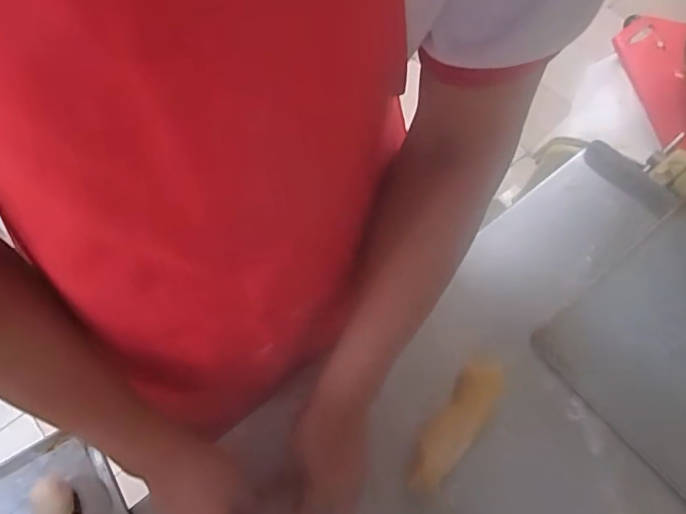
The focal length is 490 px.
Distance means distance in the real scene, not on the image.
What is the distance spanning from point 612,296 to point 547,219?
5.19 inches

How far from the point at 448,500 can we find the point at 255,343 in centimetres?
29.6

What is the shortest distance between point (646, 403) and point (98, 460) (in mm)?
615

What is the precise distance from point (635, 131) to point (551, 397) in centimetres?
51.0

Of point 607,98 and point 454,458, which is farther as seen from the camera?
point 607,98

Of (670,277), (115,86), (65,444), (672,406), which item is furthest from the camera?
(670,277)

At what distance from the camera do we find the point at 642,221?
2.214 feet

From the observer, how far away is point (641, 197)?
69.7 centimetres

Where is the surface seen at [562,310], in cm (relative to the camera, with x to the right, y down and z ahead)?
(27.8, 6.9, 62.5)

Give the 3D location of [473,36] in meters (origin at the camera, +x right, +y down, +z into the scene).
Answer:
(0.067, -0.114, 0.257)

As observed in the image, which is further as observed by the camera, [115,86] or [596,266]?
[596,266]

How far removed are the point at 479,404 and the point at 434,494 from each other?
0.11 metres

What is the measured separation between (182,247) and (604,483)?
1.712 feet

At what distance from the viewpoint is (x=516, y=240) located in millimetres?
664

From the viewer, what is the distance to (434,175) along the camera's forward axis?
0.35m

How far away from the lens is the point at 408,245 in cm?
36.7

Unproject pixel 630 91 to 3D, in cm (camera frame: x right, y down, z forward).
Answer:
(50.7, -29.0, 88.2)

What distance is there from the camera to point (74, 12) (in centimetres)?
14.3

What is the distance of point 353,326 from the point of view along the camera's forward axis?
424mm

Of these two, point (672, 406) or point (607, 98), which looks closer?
point (672, 406)

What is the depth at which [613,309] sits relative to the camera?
24.41 inches

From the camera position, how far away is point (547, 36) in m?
0.25

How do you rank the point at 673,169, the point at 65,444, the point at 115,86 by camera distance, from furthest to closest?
the point at 673,169
the point at 65,444
the point at 115,86
